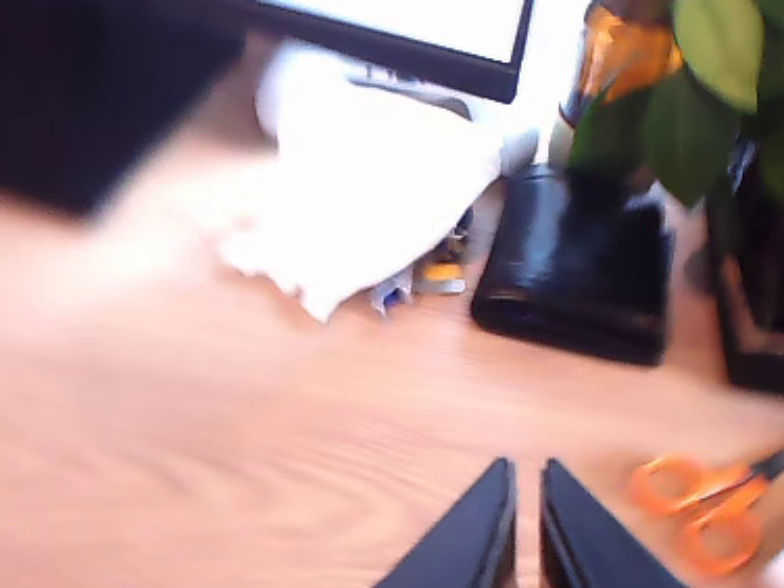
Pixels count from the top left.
Input: Range to the black wallet?
Output: approx. 45.6 cm
Input: Jaw opening for the black wallet?
Output: approx. 8.7 cm
